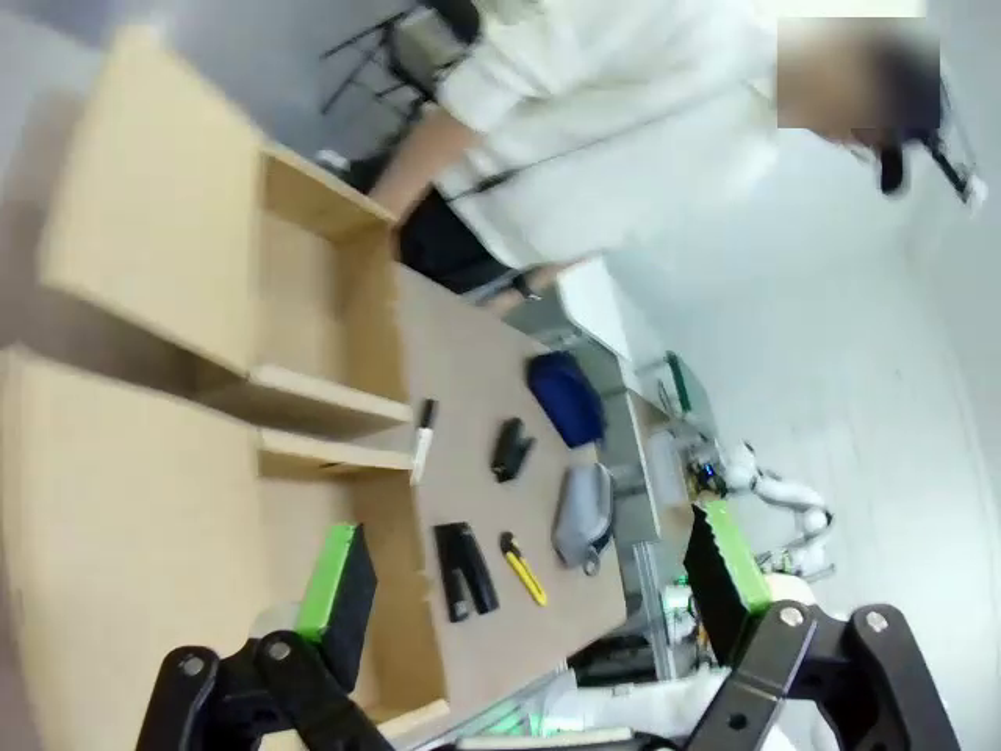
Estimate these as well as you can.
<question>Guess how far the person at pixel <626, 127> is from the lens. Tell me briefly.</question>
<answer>Looks like 731 mm.</answer>
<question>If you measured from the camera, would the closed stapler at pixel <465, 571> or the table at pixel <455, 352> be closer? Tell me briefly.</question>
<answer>The closed stapler is closer.</answer>
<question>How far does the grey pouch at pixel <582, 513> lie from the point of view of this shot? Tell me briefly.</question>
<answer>964 mm from the camera.</answer>
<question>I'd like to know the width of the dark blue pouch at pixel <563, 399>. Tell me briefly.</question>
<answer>Looks like 109 mm.</answer>
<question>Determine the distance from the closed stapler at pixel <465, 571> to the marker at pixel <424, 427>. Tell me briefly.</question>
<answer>approx 186 mm</answer>
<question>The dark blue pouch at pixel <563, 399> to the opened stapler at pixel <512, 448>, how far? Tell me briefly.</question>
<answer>Roughly 247 mm.</answer>
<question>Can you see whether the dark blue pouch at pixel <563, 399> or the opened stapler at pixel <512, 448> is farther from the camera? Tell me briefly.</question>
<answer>The dark blue pouch is the more distant one.</answer>
